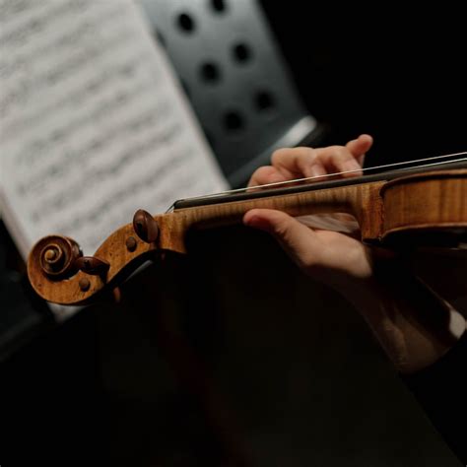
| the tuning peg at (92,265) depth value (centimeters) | 57.6 |
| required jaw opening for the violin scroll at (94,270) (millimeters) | 48 |
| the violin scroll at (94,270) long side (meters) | 0.103 |
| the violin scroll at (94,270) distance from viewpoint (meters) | 0.580 |
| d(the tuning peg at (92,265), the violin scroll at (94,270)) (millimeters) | 5 |
